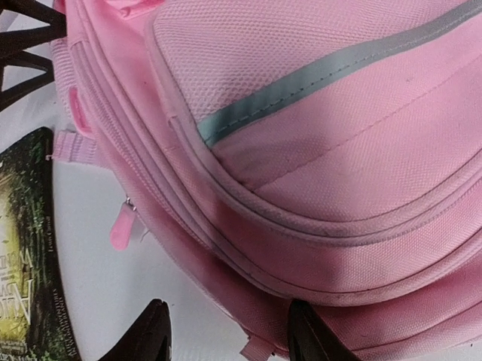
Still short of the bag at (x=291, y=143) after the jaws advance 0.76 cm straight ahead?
Yes

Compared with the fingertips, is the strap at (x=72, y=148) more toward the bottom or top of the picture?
Top

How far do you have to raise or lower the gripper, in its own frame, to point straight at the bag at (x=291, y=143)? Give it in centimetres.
6.2 cm up

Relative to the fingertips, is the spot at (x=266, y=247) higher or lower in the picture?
Higher

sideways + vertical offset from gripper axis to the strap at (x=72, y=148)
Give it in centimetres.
13.5 cm to the left, then 3.0 cm up

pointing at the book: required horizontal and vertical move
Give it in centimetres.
15.2 cm to the left, then 7.0 cm down

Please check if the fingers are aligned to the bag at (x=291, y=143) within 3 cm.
No

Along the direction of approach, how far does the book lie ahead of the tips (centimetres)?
0.9 cm

